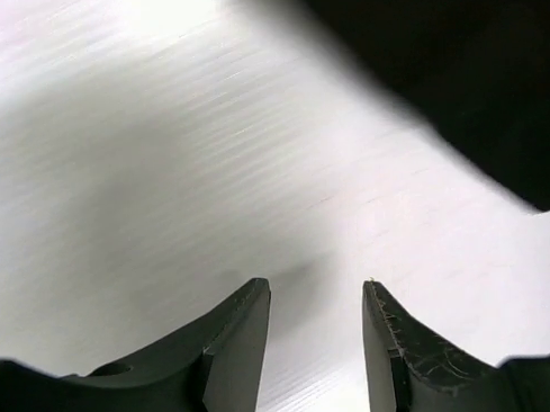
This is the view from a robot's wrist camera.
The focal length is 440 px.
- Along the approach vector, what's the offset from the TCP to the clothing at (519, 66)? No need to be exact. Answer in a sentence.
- The approach depth from the fingertips to the clothing at (519, 66) is about 9 centimetres.
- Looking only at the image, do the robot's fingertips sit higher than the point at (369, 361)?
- Yes.
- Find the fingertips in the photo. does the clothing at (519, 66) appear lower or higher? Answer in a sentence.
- In the photo, the clothing at (519, 66) appears higher than the fingertips.
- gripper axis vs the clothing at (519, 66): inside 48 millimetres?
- no
